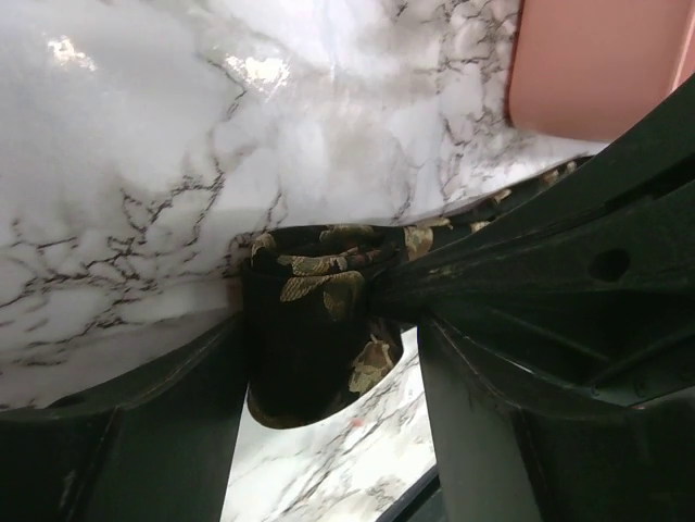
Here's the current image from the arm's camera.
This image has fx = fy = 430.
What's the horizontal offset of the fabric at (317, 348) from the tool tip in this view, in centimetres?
0.4 cm to the left
